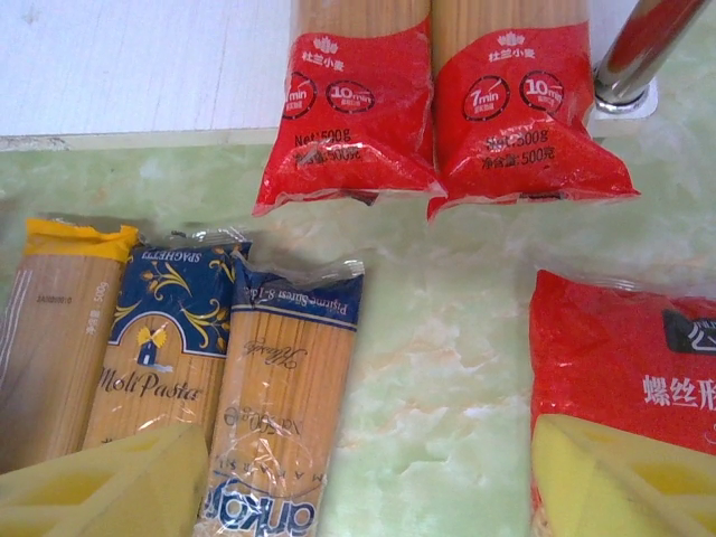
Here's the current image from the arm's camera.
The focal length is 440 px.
quick check: the shelf post at 643,50 or the red bag at 627,358 closer to cam? Answer: shelf post
What's the camera's distance to point 145,128? (in centimetres) Leave out the unit. Answer: 24.8
Need depth of point 225,410 from the camera. (in centimetres) Leave out the unit. Answer: 23.5
Tell me the distance from the viewpoint to the spaghetti pack at 281,404. (in centimetres) Leave out the unit. Answer: 23.1
Camera-to-point 188,350 range? (in centimetres) Leave out the unit. Answer: 24.8
Quick one: depth of point 201,50? (in centimetres) Leave out the unit. Answer: 25.8
Need depth of point 90,346 from the camera. (in centimetres) Leave out the unit. Answer: 26.0
